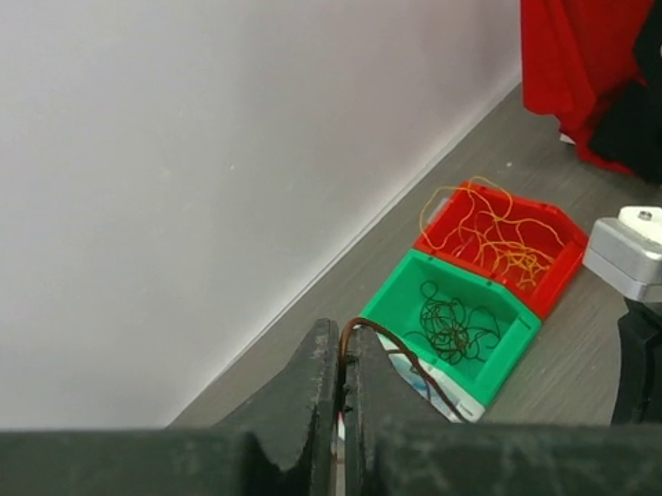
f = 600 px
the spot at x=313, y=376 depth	103 mm
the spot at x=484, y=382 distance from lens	654 mm
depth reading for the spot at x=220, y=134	749 mm
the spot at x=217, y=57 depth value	706 mm
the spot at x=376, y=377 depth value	102 mm
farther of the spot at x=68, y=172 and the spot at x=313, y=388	the spot at x=68, y=172
